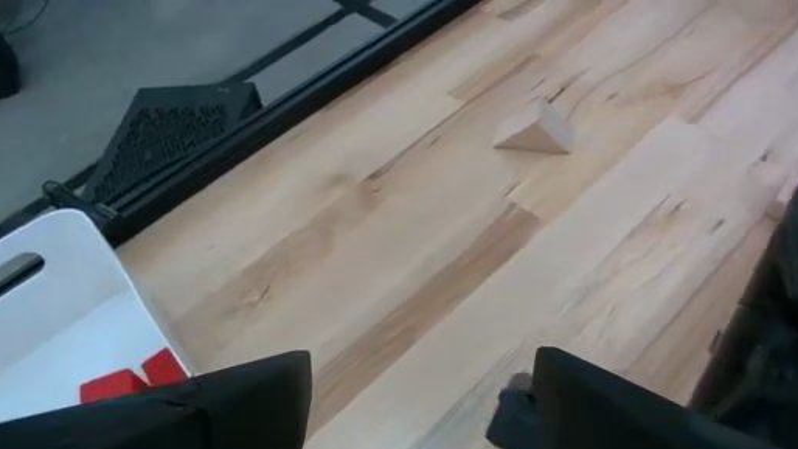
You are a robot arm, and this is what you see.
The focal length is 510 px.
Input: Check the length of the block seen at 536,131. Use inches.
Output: 2.1 in
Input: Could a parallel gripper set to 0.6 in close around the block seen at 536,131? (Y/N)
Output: N
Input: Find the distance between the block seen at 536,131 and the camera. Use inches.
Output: 14.7 in
